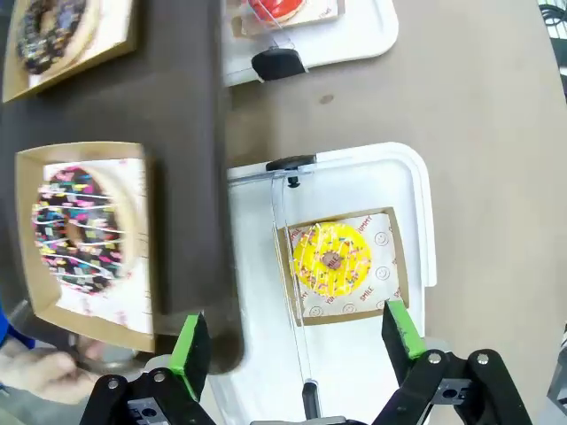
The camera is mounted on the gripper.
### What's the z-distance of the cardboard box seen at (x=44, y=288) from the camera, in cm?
21.5 cm

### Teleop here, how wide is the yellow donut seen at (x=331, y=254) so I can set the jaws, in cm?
9.0 cm

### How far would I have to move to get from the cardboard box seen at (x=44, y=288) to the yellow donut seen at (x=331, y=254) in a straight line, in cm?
30.5 cm

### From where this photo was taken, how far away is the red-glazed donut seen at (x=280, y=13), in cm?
34.1 cm

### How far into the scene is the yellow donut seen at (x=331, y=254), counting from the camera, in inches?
14.7 in

